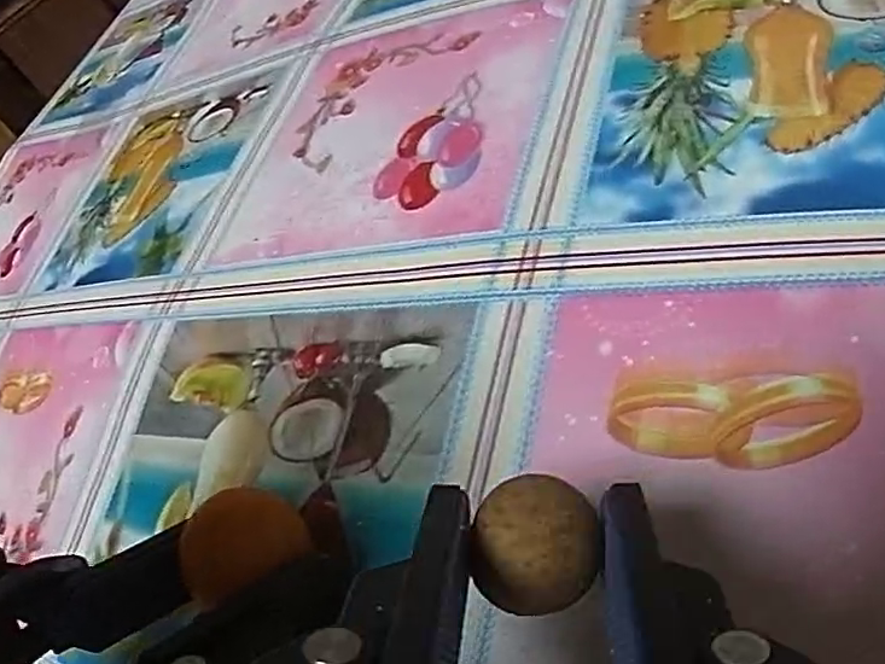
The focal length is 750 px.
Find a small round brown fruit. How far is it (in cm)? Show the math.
Pixel: (537, 546)
Edge pixels: (536, 473), (536, 616)
Size in pixels = 616 − 473 = 143 px
Physical size ≈ 2.4 cm
Depth = focal length × physical size / size in pixels = 750 × 2.4 / 143 = 12.6 cm
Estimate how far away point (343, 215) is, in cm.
24.0
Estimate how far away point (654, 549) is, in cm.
10.1
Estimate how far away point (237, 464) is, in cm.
19.6
